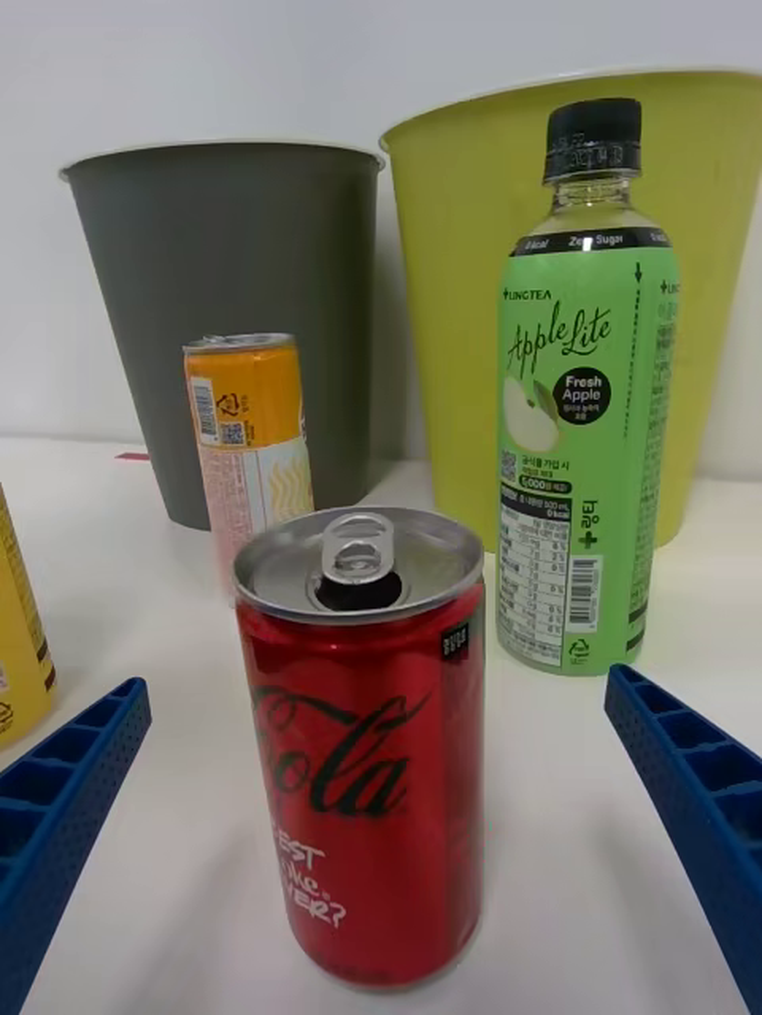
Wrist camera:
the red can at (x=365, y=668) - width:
2 inches
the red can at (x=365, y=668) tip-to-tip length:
4 inches
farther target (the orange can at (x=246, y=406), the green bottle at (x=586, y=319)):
the orange can
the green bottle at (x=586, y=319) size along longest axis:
8 inches
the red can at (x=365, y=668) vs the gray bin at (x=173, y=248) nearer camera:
the red can
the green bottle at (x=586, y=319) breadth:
2 inches
